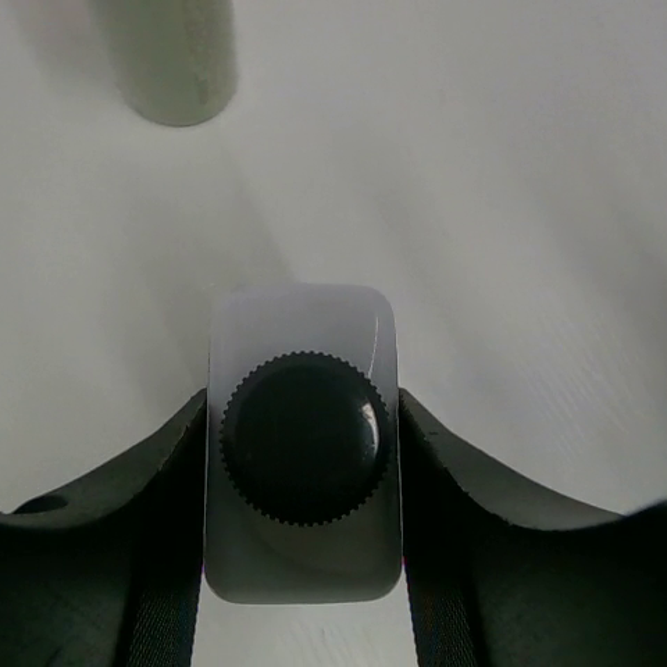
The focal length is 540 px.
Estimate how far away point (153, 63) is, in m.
0.257
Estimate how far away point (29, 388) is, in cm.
28.2
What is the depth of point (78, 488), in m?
0.084
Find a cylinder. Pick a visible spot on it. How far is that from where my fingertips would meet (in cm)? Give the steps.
Where the fingertips would meet: at (305, 402), depth ≈ 14.9 cm
Cylinder: at (173, 59), depth ≈ 25.5 cm
Ahead = object depth - fingertip depth = 25.5 - 14.9 = 10.6 cm
Right of the fingertips ≈ -6.4 cm
Down from the fingertips ≈ -14.9 cm
Distance = sqrt(ahead^2 + right^2 + down^2) = sqrt(10.6^2 + (-6.4)^2 + (-14.9)^2) = 19.4 cm
